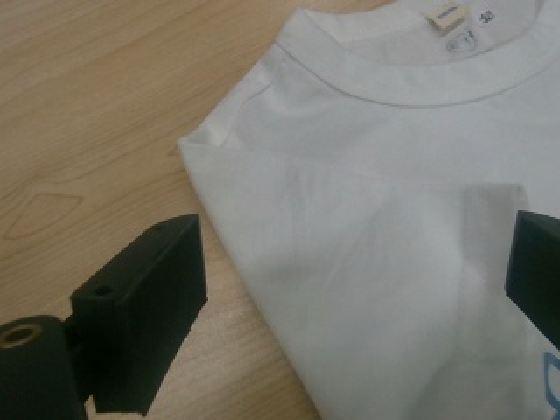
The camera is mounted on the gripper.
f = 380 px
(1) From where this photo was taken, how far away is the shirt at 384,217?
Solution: 5.6 in.
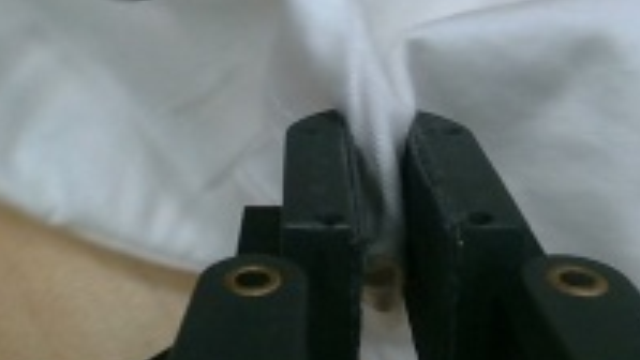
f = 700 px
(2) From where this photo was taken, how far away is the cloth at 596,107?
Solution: 4.0 in.
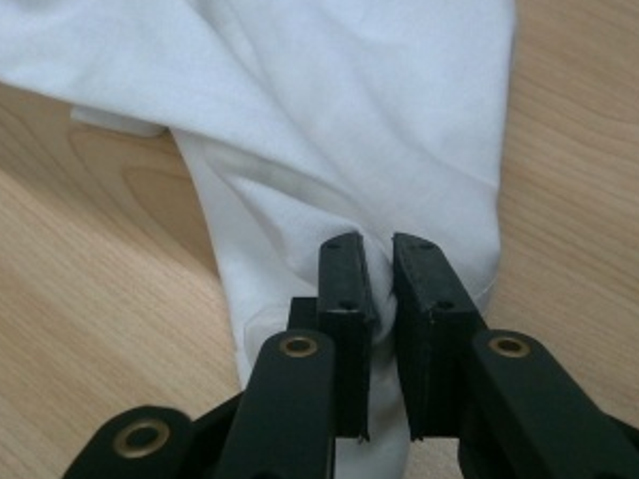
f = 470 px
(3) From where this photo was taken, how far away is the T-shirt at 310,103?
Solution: 6.5 in.
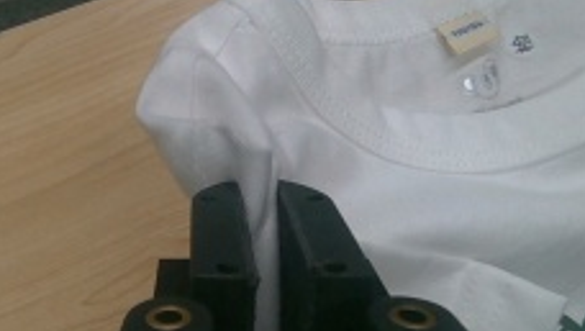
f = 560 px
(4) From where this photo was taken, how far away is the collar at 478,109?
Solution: 7.3 in.
